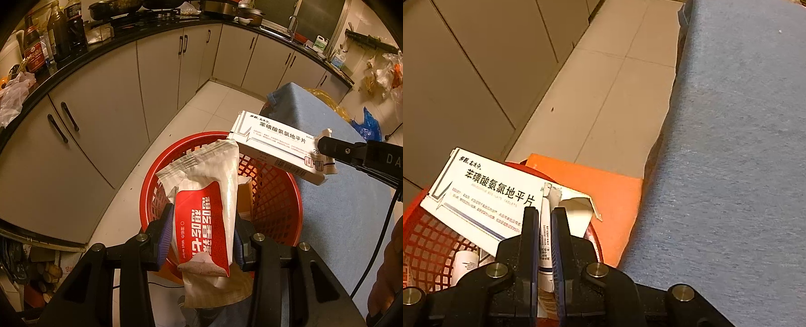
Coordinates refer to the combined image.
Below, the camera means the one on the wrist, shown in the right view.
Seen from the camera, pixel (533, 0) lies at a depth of 877 millimeters.
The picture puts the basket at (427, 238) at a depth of 244 millimeters.
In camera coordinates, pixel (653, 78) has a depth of 1204 millimeters.
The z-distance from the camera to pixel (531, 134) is 1128 millimeters.
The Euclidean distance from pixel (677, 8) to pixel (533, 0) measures 930 millimeters.
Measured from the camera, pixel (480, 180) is 162 millimeters away.
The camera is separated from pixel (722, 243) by 196 millimeters.
